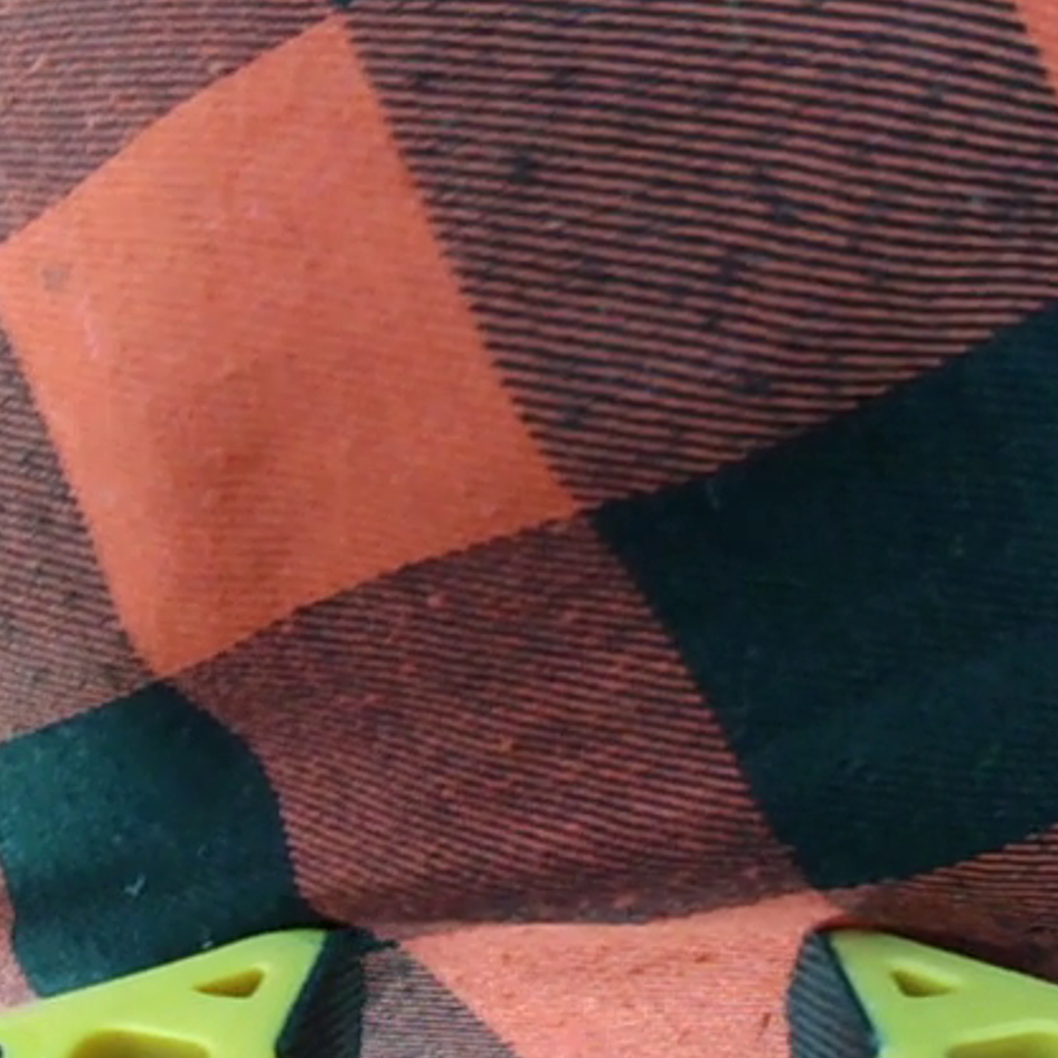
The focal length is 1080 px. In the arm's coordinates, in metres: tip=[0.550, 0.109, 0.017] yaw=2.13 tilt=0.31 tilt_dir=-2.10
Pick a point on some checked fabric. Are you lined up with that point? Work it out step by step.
Checked fabric: at (554, 328)
Going straight down, the gripper lands at: (601, 959)
Gap right in the picture ~ -0.004 m
Gap up in the picture ~ 0.058 m
Picture right, in the arm's axes = (cos(yaw), sin(yaw)) = (cos(2.13), sin(2.13)) = (-0.531, 0.848)
Picture up, in the arm's axes = (-sin(yaw), cos(yaw)) = (-0.848, -0.531)
Move = gap right * picture right + gap up * picture up = -0.004 * (-0.531, 0.848) + 0.058 * (-0.848, -0.531) = (-0.047, -0.034) m
New position = tip + move = (0.550, 0.109) + (-0.047, -0.034) = (0.503, 0.075) m
Length of the move = sqrt((-0.047)**2 + (-0.034)**2) = 0.058 m
Lined up (within 0.02 m)? 0.058 >= 0.02, so no
